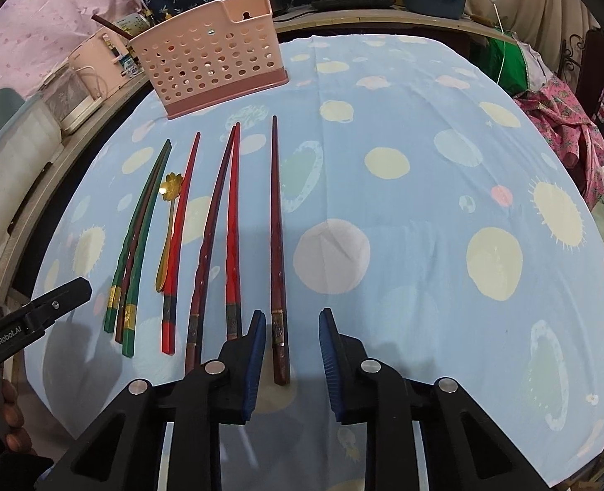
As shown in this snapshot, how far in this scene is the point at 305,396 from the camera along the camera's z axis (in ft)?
0.36

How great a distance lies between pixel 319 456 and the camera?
0.302 feet

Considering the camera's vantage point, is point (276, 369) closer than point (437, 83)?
Yes

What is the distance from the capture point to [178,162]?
239 millimetres

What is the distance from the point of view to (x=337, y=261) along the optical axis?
147 mm

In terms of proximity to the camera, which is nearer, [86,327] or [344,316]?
[344,316]

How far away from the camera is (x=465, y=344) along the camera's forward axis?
107 mm

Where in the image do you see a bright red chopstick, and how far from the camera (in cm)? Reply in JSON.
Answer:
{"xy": [178, 221], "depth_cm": 18.6}

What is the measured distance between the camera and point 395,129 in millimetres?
198

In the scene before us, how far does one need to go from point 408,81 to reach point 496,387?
31.3 centimetres

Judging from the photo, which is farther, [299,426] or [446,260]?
[446,260]

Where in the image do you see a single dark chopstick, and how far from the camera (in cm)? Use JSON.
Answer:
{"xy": [276, 225], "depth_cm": 16.8}

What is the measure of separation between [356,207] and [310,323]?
0.261ft

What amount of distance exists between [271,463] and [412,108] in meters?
0.30

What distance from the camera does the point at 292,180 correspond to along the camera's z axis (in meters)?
0.19

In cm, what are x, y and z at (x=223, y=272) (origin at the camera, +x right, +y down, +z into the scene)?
(-5.0, 1.7, 15.8)

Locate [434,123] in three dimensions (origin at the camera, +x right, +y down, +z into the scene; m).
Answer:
(0.122, -0.113, 0.195)

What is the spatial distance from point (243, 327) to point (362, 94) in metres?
0.25

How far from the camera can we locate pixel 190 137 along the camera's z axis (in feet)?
0.86
